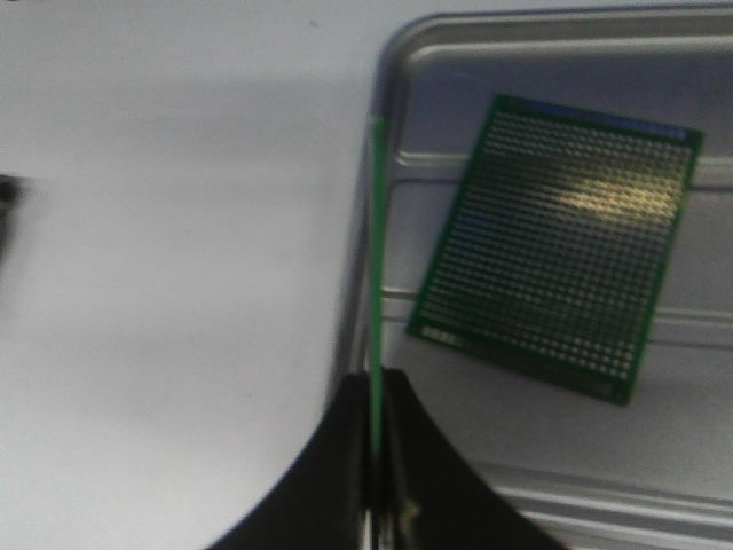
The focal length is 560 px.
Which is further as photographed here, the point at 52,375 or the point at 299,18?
the point at 299,18

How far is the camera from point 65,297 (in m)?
0.20

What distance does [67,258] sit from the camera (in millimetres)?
200

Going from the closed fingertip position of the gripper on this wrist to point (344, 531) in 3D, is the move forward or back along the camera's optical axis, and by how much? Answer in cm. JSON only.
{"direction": "back", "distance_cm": 5.2}

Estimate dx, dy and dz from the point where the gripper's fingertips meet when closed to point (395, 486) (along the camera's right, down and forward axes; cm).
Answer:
(0.1, -0.2, -4.0)

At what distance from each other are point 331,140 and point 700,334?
12.4 centimetres

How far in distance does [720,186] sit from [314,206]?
12.0cm

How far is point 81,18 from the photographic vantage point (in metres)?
0.23

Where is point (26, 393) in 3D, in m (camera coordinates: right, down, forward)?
(-0.111, 0.043, 0.187)

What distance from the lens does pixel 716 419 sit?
0.14 meters

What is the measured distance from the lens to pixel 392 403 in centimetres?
9.7

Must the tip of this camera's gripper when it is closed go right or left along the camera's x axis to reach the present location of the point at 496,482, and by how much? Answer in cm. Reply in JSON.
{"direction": "right", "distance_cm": 3.2}

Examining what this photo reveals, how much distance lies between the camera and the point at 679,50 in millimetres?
175

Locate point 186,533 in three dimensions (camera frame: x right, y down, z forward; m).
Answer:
(-0.051, 0.078, 0.163)

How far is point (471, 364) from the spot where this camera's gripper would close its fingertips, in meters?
0.05

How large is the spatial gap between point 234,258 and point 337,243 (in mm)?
35

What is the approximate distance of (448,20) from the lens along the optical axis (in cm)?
18.7

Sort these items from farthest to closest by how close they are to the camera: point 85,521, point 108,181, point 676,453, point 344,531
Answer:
point 108,181, point 85,521, point 676,453, point 344,531

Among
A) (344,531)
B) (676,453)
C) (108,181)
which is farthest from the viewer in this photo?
(108,181)

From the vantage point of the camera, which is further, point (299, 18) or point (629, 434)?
point (299, 18)

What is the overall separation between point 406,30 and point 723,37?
0.318ft

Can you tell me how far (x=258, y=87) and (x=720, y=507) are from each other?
187mm

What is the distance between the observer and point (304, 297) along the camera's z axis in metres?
0.18

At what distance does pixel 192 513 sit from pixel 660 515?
0.12m

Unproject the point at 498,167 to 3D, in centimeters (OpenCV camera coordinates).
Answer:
(4.1, -2.9, 17.3)

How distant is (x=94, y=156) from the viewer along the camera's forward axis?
211 mm

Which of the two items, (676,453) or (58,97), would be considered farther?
(58,97)
